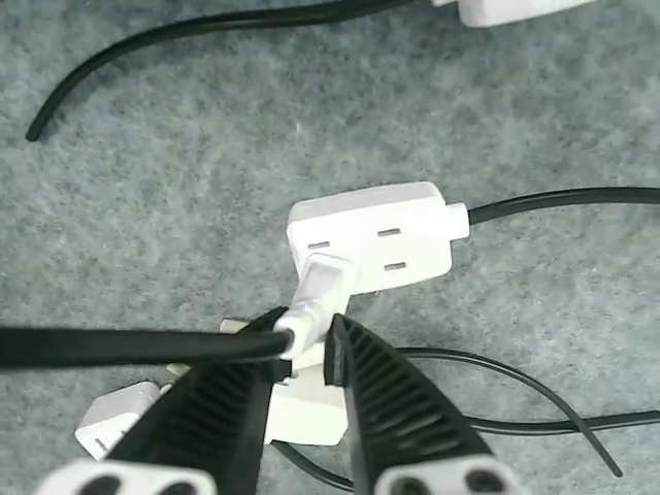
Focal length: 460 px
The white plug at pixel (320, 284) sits 133 mm from the camera.
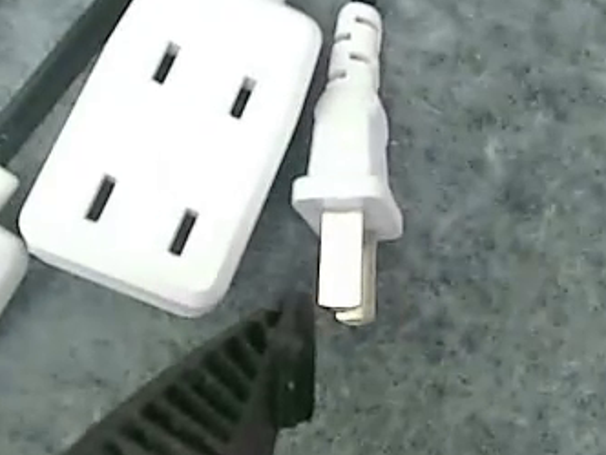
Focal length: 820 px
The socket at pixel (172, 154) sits 119 mm from the camera.
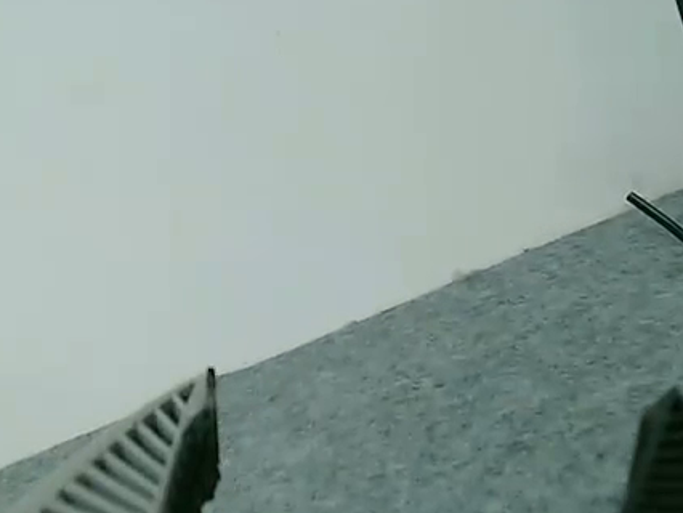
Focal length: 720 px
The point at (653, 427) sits 107 mm from the camera.
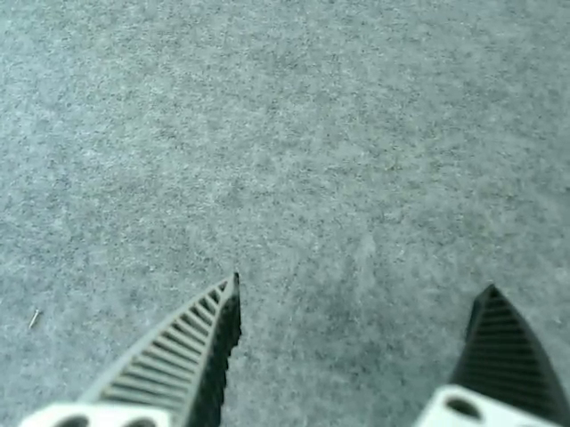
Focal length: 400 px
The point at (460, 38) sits 264 mm from the camera.
